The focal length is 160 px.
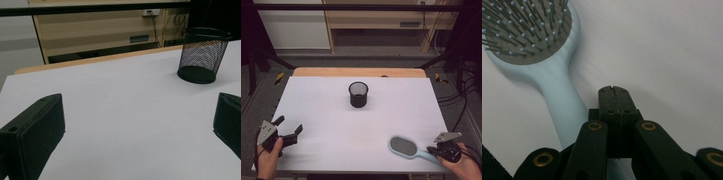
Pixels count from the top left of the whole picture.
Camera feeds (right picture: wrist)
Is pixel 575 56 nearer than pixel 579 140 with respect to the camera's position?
No

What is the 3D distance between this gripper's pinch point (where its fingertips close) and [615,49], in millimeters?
53

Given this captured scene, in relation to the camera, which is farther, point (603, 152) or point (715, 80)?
point (715, 80)

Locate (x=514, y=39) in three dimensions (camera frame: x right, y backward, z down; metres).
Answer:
(-0.053, -0.095, -0.030)

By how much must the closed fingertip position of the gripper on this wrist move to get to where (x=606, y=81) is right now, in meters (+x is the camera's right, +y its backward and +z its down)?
(-0.002, -0.026, -0.014)

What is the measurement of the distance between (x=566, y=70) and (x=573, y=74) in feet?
0.121

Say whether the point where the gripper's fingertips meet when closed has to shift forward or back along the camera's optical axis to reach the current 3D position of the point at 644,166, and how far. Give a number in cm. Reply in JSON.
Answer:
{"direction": "back", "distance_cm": 4.6}

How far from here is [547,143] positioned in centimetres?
12.4

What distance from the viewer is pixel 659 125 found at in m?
0.074

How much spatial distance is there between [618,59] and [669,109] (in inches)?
2.34

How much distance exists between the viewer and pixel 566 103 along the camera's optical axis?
9.4 cm

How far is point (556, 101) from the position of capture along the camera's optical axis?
94 mm

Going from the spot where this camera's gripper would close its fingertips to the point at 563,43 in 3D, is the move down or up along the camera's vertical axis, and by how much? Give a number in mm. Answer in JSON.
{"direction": "up", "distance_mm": 36}

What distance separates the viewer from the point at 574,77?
13.8cm

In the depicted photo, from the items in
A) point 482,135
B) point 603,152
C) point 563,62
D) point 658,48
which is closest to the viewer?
point 603,152

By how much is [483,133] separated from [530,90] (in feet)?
0.155

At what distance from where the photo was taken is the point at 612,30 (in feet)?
0.485

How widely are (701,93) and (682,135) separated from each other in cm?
3.9

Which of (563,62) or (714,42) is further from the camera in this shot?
(714,42)

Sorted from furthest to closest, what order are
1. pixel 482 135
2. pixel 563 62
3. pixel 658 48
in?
1. pixel 658 48
2. pixel 482 135
3. pixel 563 62

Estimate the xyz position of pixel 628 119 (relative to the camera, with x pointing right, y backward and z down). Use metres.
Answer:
(0.012, -0.079, 0.014)

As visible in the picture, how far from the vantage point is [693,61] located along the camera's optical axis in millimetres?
145

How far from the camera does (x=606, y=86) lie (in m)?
0.138

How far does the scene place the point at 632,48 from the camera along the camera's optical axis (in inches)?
5.73

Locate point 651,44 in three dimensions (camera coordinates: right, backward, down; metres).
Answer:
(0.043, -0.147, -0.041)

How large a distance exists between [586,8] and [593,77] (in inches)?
2.63
